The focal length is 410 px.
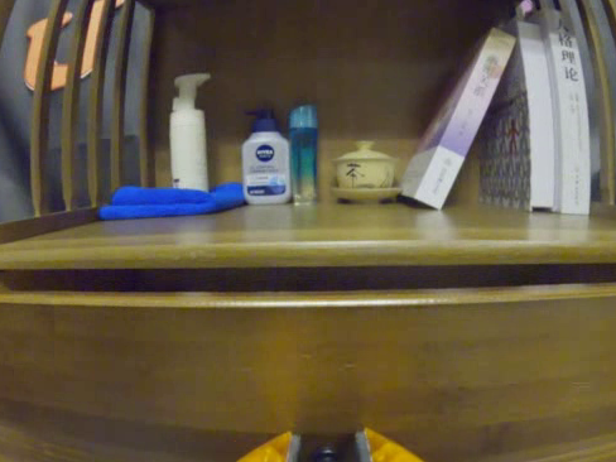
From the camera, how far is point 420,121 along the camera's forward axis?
51.4 cm

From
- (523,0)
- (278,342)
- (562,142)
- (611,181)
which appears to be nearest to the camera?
(278,342)

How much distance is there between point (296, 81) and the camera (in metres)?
0.518

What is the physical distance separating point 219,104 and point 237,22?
0.148 meters

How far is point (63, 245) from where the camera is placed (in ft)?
0.790

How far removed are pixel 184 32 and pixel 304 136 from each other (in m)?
0.273

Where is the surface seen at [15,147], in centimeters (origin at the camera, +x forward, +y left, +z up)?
(85.3, 78.0, 28.5)

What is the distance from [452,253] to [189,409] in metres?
0.141

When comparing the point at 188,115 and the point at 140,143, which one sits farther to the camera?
the point at 140,143

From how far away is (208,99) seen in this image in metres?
0.530

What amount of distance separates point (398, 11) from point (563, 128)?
12.11 inches

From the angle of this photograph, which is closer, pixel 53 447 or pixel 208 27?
pixel 53 447

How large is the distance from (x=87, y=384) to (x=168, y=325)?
2.23 inches

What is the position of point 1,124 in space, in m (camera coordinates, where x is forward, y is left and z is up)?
(0.839, 0.844, 0.371)

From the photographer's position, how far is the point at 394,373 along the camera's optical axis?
0.128m

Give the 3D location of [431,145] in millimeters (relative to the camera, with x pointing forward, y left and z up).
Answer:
(414, -130, 107)

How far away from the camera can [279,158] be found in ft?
1.650

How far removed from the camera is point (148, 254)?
0.203 m

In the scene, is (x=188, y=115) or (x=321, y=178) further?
(x=321, y=178)

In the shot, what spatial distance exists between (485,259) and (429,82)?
0.414m

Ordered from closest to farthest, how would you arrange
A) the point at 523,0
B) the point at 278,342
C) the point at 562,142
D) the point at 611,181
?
the point at 278,342, the point at 611,181, the point at 562,142, the point at 523,0

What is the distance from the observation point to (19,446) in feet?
0.499

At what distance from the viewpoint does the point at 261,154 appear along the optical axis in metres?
0.500
